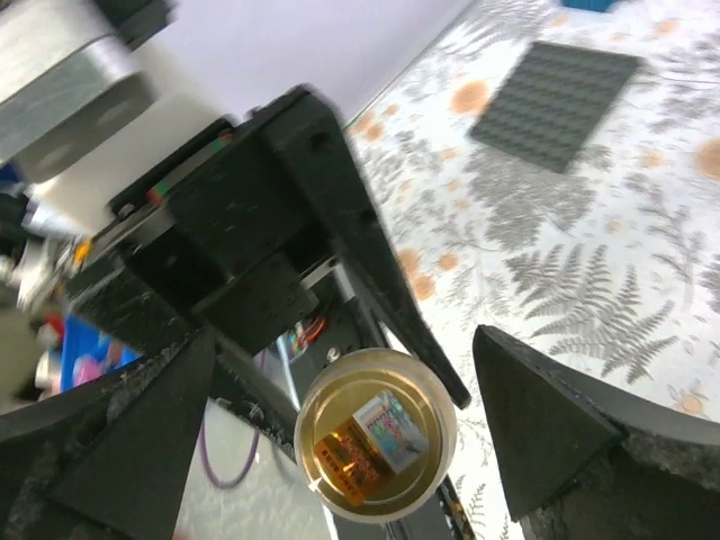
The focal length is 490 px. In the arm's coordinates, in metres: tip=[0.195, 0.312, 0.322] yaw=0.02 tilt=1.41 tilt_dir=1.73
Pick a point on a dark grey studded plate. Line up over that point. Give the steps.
Dark grey studded plate: at (548, 107)
Going straight down, the gripper lands at: (415, 366)
Offset right in the picture ~ 0.021 m
Offset up in the picture ~ 0.332 m
Picture right, in the arm's axes = (cos(yaw), sin(yaw)) = (cos(0.02), sin(0.02)) = (1.000, 0.020)
Picture up, in the arm's axes = (-sin(yaw), cos(yaw)) = (-0.020, 1.000)
Move = offset right * picture right + offset up * picture up = 0.021 * (1.000, 0.020) + 0.332 * (-0.020, 1.000) = (0.014, 0.332) m
Goal = tip + move = (0.195, 0.312) + (0.014, 0.332) = (0.209, 0.644) m
Length of the move = sqrt(0.014**2 + 0.332**2) = 0.332 m
Lined up already (within 0.02 m)? 0.332 >= 0.02, so no
